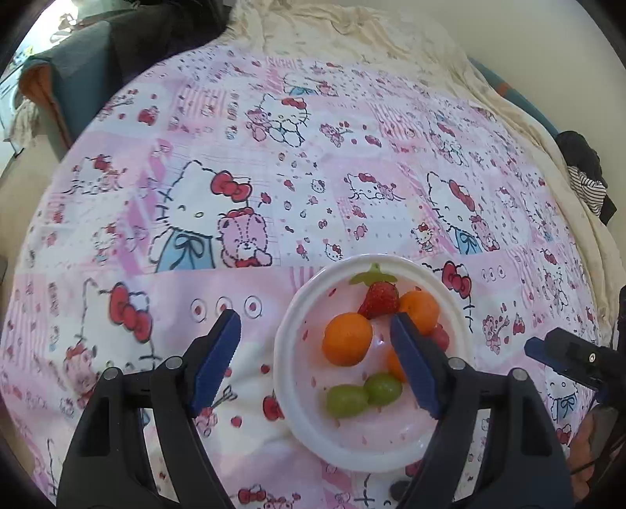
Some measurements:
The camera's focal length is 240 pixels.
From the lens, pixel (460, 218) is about 291 millimeters away.
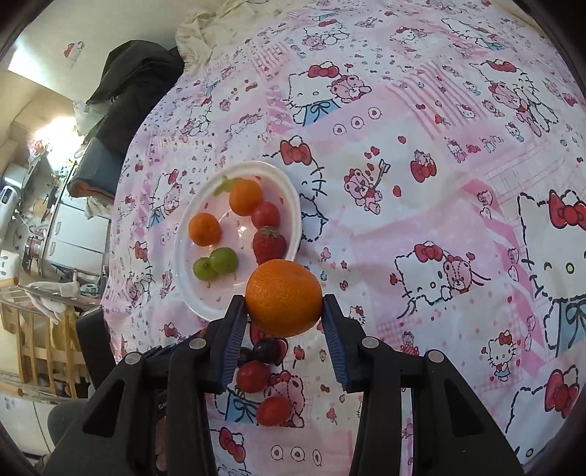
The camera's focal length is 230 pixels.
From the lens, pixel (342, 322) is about 93 millimeters away.
